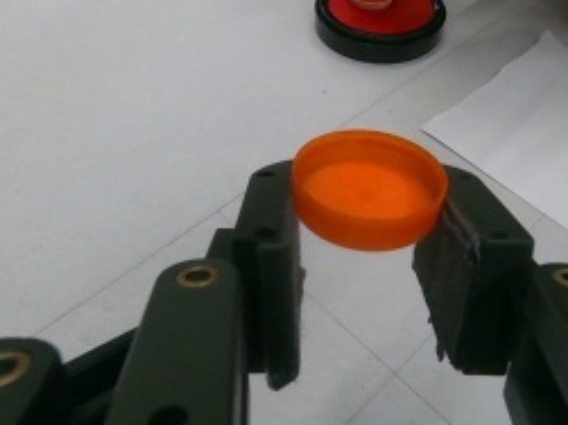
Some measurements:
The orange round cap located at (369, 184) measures 3.2 centimeters across.
